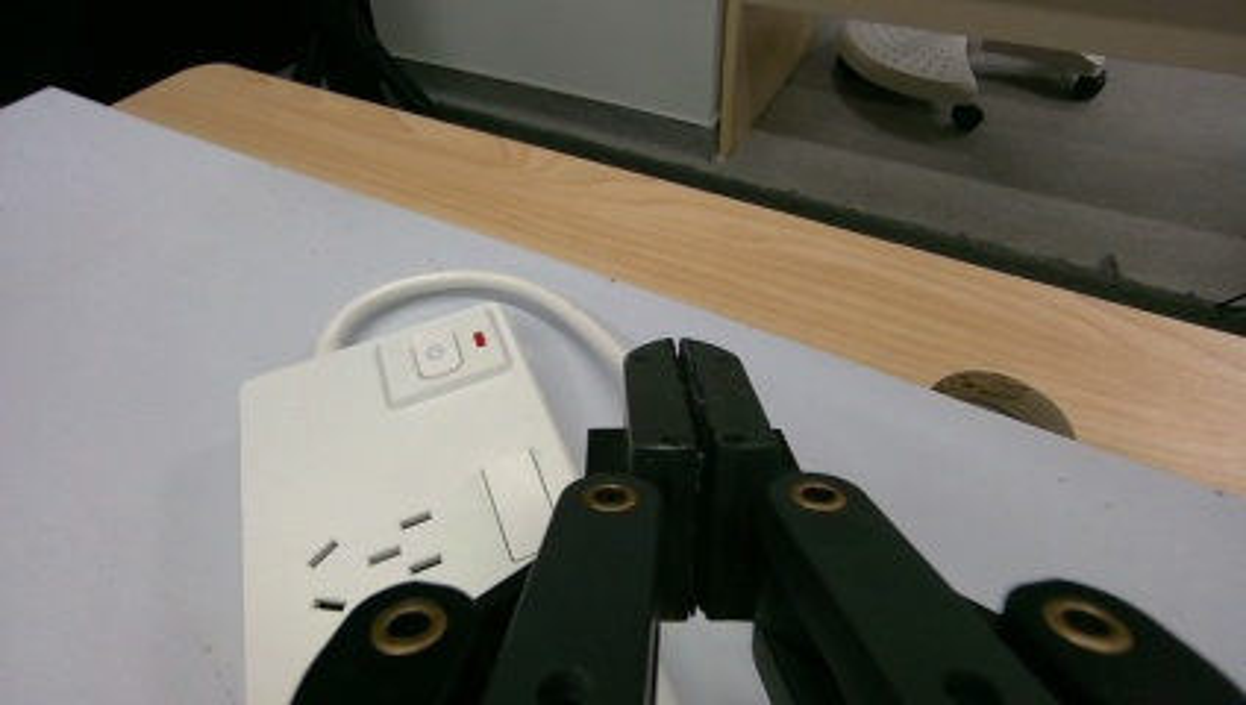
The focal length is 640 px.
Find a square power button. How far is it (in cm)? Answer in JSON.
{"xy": [442, 356], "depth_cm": 19.6}
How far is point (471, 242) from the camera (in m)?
0.279
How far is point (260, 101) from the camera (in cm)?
42.6
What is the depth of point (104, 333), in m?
0.253
